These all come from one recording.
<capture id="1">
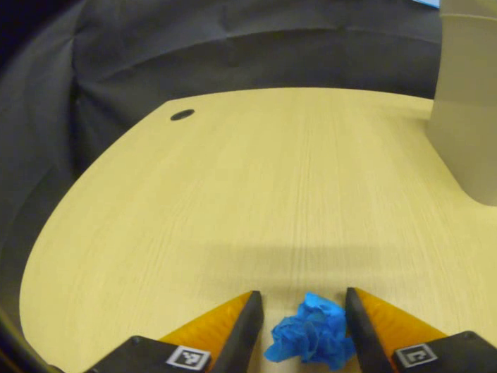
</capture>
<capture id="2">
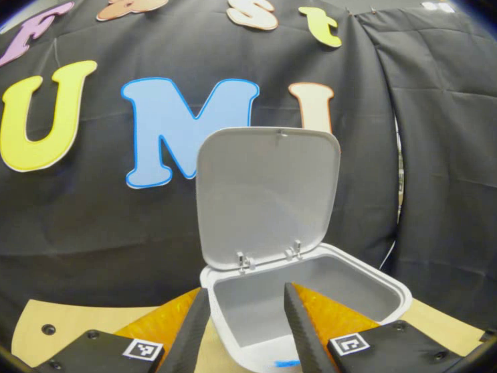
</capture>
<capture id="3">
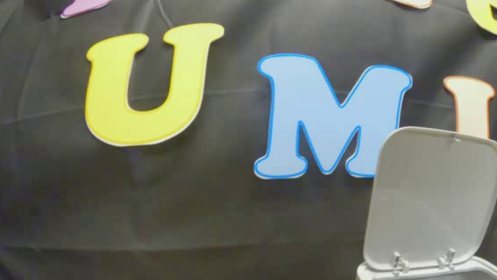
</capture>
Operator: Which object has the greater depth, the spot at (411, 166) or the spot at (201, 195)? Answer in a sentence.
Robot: Between the spot at (411, 166) and the spot at (201, 195), the one lying at greater depth is the spot at (201, 195).
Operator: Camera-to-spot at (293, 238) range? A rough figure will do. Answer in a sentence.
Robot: Seen from the camera, the spot at (293, 238) lies at a depth of 25 in.
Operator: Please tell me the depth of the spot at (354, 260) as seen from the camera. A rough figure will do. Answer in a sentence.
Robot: The estimated depth of the spot at (354, 260) from the camera is 25 in.
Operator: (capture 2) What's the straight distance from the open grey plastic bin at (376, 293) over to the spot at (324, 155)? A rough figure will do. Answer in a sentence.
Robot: The vector from the open grey plastic bin at (376, 293) to the spot at (324, 155) has a length of 8 in.
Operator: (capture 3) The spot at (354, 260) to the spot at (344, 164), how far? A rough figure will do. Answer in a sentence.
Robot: distance from the spot at (354, 260) to the spot at (344, 164) is roughly 11 in
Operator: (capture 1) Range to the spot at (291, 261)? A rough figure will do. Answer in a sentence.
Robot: The spot at (291, 261) appears at a camera distance of 6 in.
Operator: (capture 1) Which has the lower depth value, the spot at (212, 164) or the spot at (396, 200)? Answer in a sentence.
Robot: In the depth comparison of the spot at (212, 164) and the spot at (396, 200), the closer one is the spot at (396, 200).
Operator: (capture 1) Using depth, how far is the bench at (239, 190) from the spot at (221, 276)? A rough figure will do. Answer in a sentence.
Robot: The Euclidean distance from the bench at (239, 190) to the spot at (221, 276) measures 4 in.
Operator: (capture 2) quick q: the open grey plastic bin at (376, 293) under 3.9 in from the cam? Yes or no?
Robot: no
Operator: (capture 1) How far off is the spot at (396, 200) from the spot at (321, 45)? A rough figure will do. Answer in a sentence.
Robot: As the crow flies, the spot at (321, 45) to the spot at (396, 200) is 20 in.
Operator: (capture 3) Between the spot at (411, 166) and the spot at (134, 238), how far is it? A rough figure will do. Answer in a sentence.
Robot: In the real scene, the spot at (134, 238) and the spot at (411, 166) are separated by 24 in, point to point.
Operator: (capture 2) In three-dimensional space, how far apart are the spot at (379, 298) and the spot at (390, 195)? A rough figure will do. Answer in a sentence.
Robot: Between the spot at (379, 298) and the spot at (390, 195), the distance is 22 in.
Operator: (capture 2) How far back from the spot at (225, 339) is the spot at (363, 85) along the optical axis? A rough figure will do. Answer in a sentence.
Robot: The depth of the spot at (363, 85) minus the depth of the spot at (225, 339) comes out to 17 in.
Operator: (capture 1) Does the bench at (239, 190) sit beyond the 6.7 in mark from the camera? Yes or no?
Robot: yes
